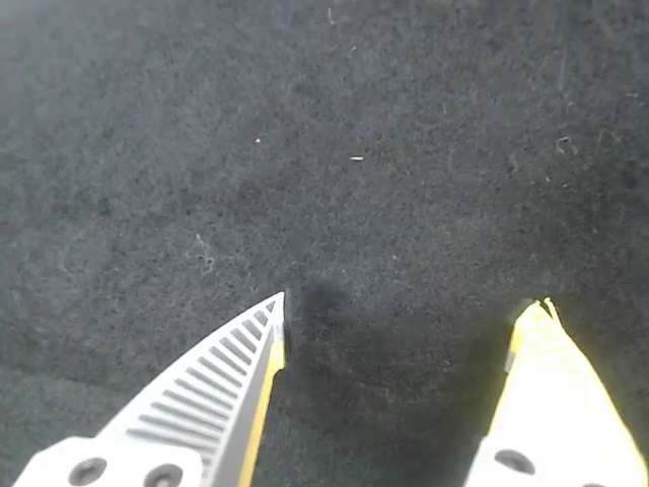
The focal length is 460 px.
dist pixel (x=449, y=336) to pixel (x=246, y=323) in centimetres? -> 5.9 centimetres
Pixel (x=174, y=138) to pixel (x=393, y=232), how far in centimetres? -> 6.6 centimetres
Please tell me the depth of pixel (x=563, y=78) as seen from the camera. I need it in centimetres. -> 12.3 centimetres
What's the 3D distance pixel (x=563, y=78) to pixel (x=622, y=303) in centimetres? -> 6.4 centimetres
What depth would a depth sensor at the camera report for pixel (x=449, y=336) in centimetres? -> 13.1 centimetres
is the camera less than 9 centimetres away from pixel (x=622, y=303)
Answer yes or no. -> no
